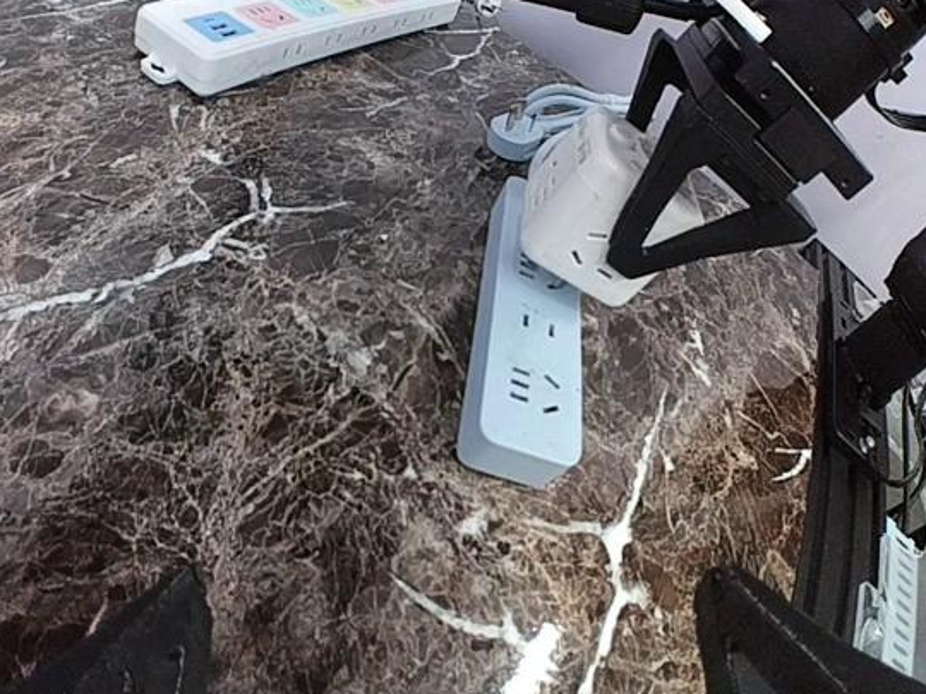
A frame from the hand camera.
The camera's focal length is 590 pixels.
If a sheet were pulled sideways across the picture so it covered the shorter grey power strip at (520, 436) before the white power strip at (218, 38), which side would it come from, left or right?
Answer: right
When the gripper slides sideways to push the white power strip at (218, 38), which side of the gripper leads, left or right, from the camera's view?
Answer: left
